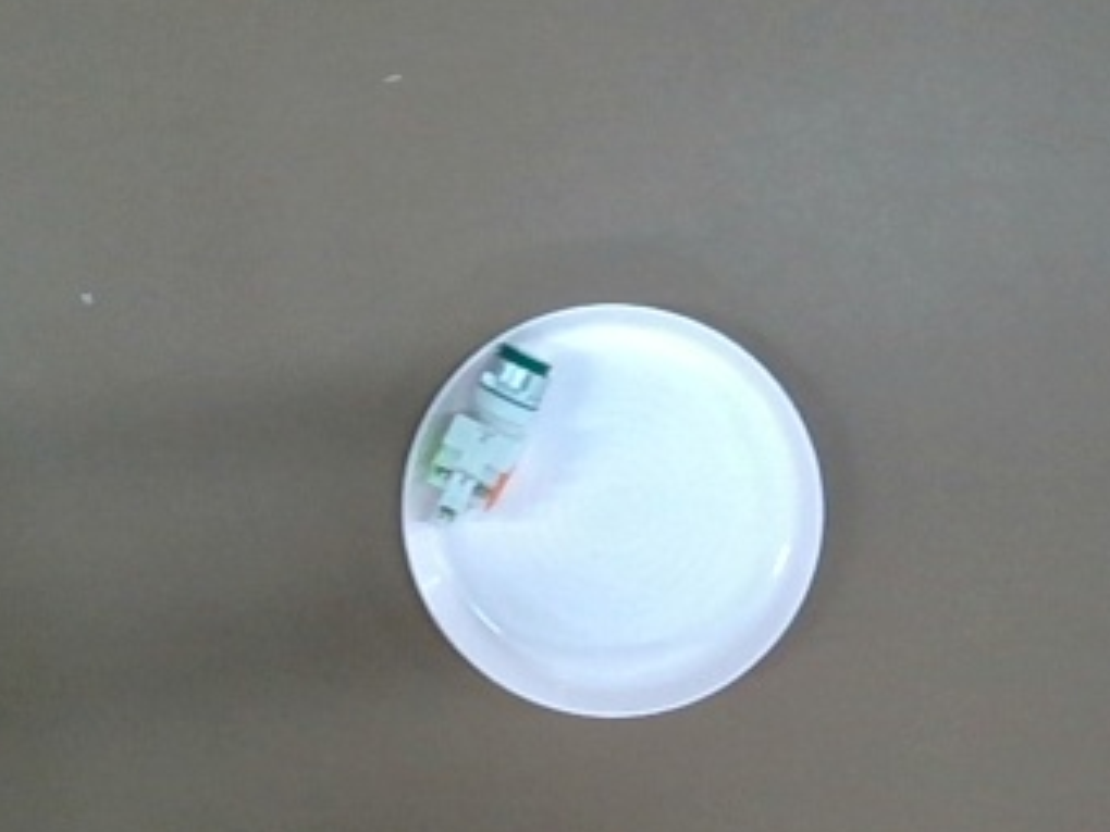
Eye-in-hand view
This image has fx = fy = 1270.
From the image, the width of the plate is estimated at 18 centimeters.
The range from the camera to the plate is 57 centimeters.
